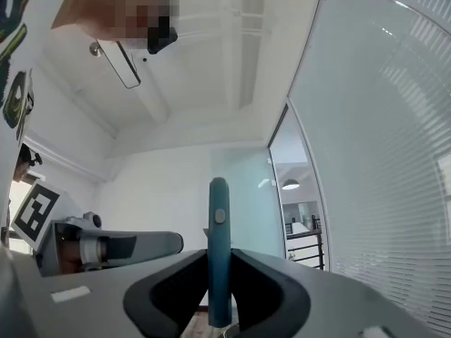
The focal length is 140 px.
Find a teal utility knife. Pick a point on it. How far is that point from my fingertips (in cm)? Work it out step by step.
Where the fingertips would meet: at (214, 246), depth ≈ 10.7 cm
Teal utility knife: at (218, 226), depth ≈ 9.7 cm
Ahead = object depth - fingertip depth = 9.7 - 10.7 = -1.0 cm
Right of the fingertips ≈ 0.4 cm
Down from the fingertips ≈ -2.0 cm
Straight-line distance = sqrt(ahead^2 + right^2 + down^2) = sqrt((-1.0)^2 + 0.4^2 + (-2.0)^2) = 2.3 cm
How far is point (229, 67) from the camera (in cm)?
170.4
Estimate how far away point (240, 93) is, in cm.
218.0
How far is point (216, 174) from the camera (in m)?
1.991
